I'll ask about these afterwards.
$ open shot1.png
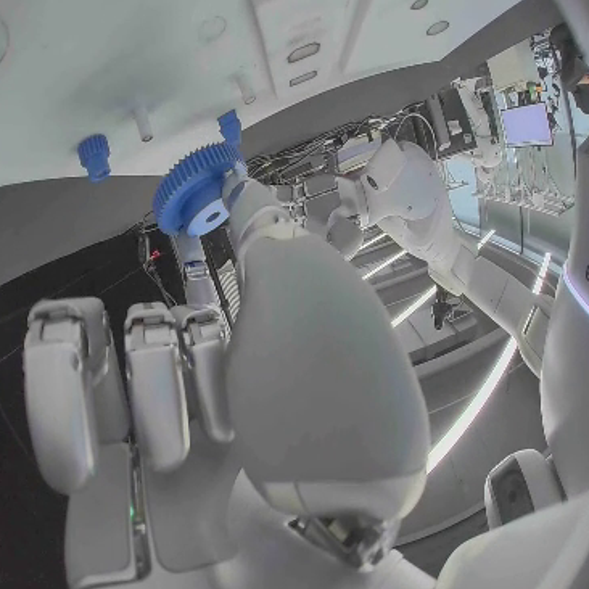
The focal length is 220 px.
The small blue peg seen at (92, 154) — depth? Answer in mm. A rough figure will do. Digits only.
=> 85
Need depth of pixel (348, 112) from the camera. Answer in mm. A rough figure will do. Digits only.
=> 351
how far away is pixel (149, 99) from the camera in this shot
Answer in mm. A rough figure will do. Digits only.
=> 91
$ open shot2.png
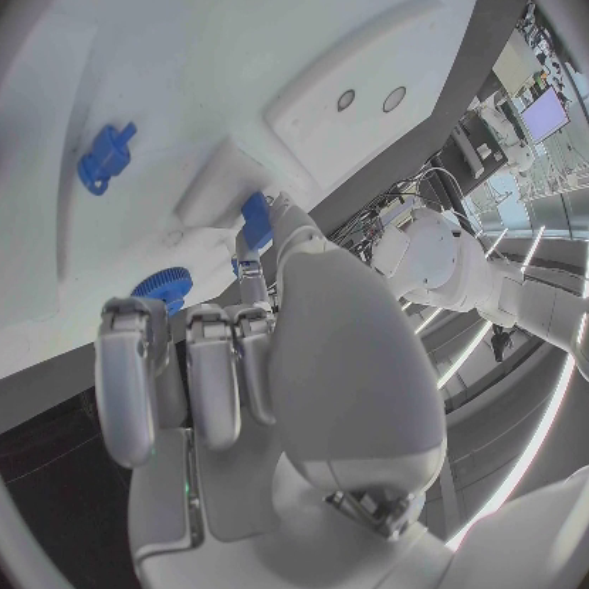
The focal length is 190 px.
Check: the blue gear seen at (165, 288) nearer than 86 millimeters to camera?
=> No
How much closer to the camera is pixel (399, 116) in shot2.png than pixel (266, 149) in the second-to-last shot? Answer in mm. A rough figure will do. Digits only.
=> 282
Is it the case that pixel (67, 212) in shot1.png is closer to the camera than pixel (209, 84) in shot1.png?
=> No
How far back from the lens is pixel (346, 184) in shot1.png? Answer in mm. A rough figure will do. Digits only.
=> 278
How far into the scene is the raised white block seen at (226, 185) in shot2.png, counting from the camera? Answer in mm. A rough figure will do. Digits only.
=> 95
